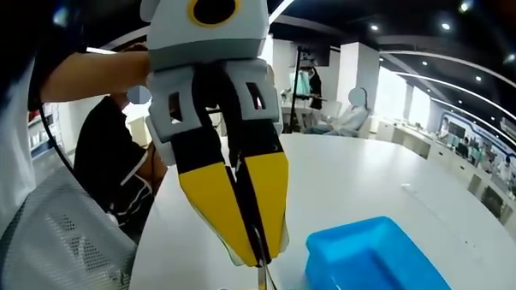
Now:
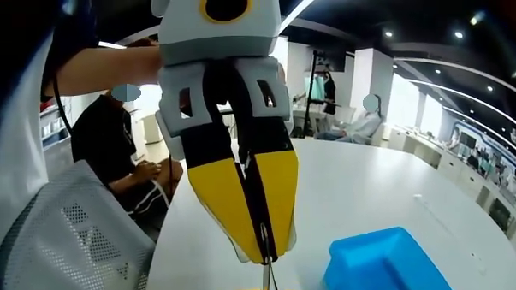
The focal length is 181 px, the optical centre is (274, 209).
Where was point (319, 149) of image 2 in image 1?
[306, 143]
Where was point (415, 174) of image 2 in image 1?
[404, 165]
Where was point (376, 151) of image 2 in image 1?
[364, 144]
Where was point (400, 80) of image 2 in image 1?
[387, 73]
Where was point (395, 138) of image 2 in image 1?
[383, 130]
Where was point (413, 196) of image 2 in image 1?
[401, 185]
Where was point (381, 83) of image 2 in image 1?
[367, 76]
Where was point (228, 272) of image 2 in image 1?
[208, 270]
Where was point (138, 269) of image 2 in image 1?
[122, 272]
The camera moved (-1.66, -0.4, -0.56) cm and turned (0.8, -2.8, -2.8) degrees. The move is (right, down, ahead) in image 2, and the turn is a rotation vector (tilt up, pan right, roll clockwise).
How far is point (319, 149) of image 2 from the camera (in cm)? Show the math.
In image 1: (306, 143)
Lens distortion: small
Without the rotation = (306, 143) rotated by (-0.8, 2.8, 2.8) degrees = (318, 147)
Parallax in y = 147 - 149 = -2 px, too small to triangulate
Estimated depth ≈ 60.1 cm
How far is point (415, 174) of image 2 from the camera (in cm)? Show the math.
In image 1: (404, 165)
Lens distortion: too large to triangulate
Estimated depth ≈ 53.1 cm
